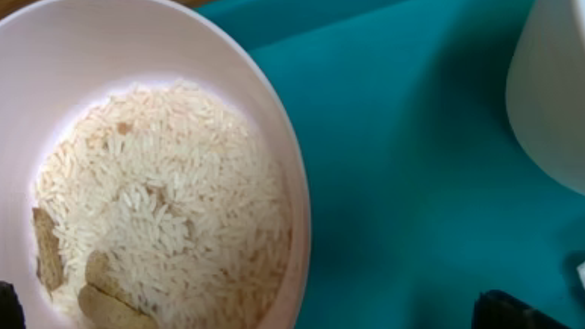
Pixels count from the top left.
The depth of the spot at pixel column 300, row 55 is 6 inches.
The depth of the spot at pixel column 328, row 162 is 6 inches.
The spot at pixel column 582, row 226 is at a depth of 6 inches.
The distance between the camera and the spot at pixel column 12, row 323 comes out to 4 inches.
From the lens, the spot at pixel column 281, row 188 is about 6 inches away.
From the viewpoint of this photo, the spot at pixel column 112, row 56 is 6 inches away.
From the viewpoint of this photo, the spot at pixel column 411, row 155 is 6 inches away.
